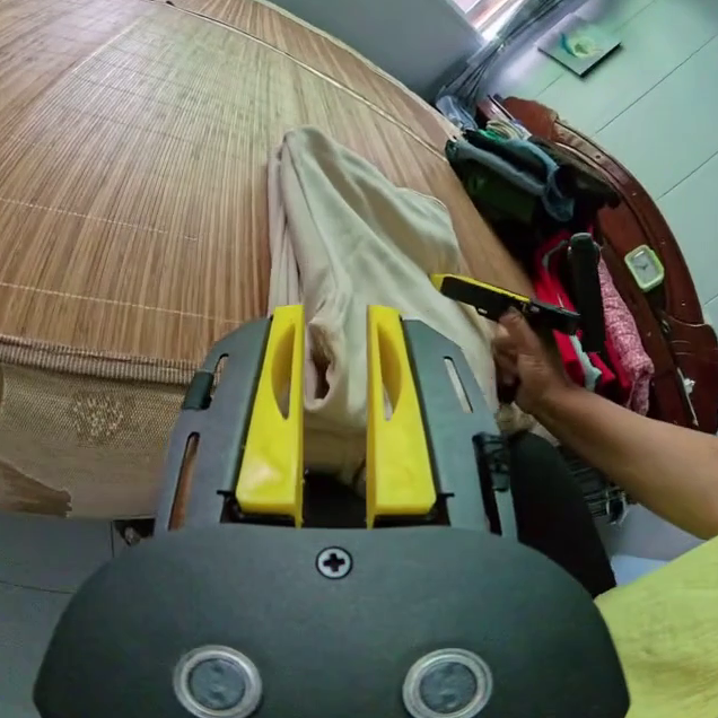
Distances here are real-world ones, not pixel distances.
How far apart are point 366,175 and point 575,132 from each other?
89.66 inches

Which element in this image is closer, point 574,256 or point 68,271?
point 68,271

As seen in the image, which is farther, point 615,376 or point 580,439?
point 615,376

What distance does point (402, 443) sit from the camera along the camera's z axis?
80 millimetres

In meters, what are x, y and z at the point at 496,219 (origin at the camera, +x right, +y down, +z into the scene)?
(0.535, -0.514, 1.082)

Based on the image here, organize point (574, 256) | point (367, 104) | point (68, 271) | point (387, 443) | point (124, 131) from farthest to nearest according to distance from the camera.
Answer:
point (367, 104), point (574, 256), point (124, 131), point (68, 271), point (387, 443)

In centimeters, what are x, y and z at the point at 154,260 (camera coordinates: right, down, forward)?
(-17.7, -8.1, 23.0)

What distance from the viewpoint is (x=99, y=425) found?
17.0 centimetres

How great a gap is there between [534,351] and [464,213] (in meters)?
0.655

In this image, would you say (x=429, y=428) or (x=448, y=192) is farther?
(x=448, y=192)

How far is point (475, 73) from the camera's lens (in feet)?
6.185

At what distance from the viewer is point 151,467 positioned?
189 mm

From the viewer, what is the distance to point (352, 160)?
38.5cm

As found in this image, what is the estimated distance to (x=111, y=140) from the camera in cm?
22.8

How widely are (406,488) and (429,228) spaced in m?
0.486

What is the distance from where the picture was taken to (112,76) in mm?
245

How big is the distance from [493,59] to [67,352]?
323.8cm

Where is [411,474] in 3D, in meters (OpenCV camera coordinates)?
(0.013, 0.028, 0.074)

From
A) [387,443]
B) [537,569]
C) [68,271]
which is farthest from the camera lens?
[68,271]

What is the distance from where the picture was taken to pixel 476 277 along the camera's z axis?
2.319ft

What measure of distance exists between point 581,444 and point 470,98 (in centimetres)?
295.3

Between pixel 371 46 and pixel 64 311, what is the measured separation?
2.769 meters

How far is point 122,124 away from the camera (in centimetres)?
24.1
